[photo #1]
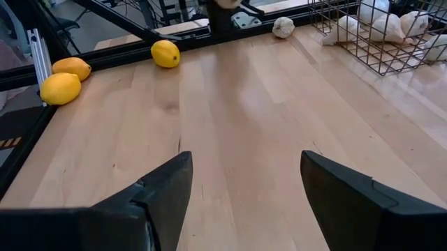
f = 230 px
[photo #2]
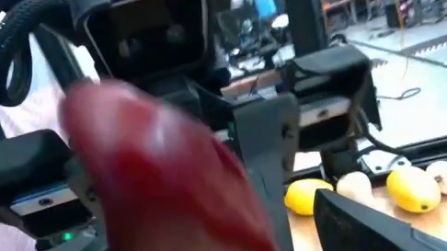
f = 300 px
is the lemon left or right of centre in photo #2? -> Right
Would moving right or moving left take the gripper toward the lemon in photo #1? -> Left
